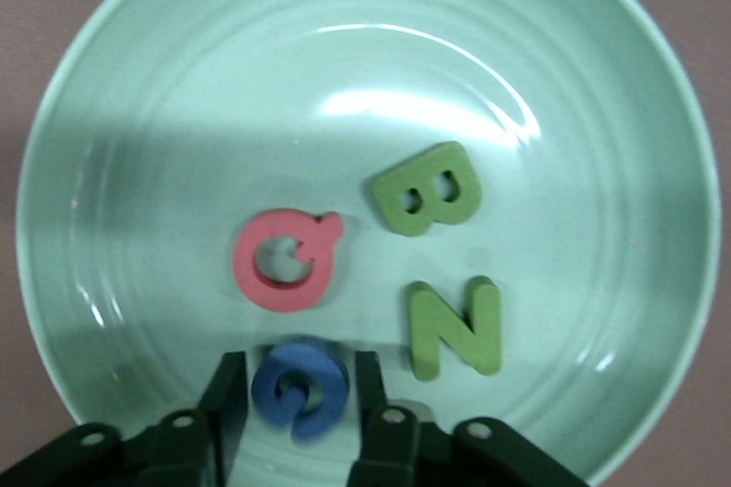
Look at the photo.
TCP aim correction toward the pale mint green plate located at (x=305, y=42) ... 0 centimeters right, 11 centimeters up.
